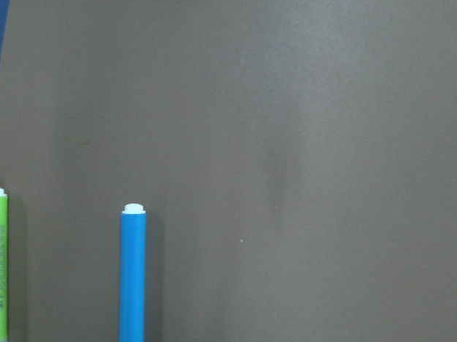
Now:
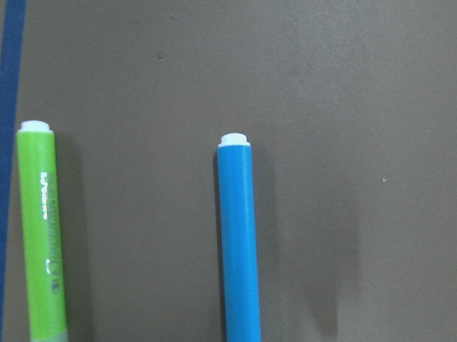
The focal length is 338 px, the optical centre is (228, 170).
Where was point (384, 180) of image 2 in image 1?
[242, 241]
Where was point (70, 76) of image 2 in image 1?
[22, 154]
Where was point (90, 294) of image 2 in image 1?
[26, 311]
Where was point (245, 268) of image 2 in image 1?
[132, 300]
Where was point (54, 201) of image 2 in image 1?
[3, 245]
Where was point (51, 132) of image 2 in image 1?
[5, 195]
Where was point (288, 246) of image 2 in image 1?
[170, 284]
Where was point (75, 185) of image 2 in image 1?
[20, 233]
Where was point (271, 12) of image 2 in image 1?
[170, 115]
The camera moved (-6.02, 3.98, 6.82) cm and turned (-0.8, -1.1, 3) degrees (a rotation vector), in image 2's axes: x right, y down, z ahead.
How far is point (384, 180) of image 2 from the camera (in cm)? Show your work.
In image 1: (242, 241)
Lens distortion: small
With the camera's turn undone = (242, 241) rotated by (0.8, 1.1, -3) degrees = (252, 235)
Shift in x = 252 − 384 = -132 px
Pixels from centre = 252 − 228 = 24 px
Depth = (focal length × move right − pixels from centre × move ahead) ÷ shift = (338 × (-6.02) − 24 × 6.82) ÷ (-132) = (-2034.76 − 163.68) ÷ (-132) = -2198.44 ÷ (-132) = 16.7 cm
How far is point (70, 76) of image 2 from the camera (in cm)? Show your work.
In image 1: (22, 154)
Lens distortion: small
With the camera's turn undone = (22, 154) rotated by (0.8, 1.1, -3) degrees = (30, 160)
Shift in y = 160 − 76 = 84 px
Pixels from centre = 160 − 170 = -10 px
Depth = (focal length × move down − pixels from centre × move ahead) ÷ shift = (338 × 3.98 − (-10) × 6.82) ÷ 84 = (1345.24 − (-68.2)) ÷ 84 = 1413.44 ÷ 84 = 16.8 cm
